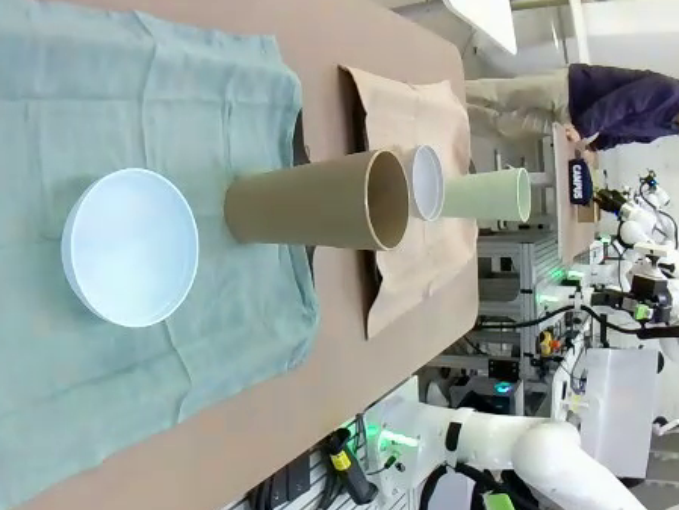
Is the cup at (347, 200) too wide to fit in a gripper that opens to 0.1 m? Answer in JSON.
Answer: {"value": false}
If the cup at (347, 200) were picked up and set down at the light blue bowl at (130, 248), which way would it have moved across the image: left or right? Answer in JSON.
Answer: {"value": "left"}
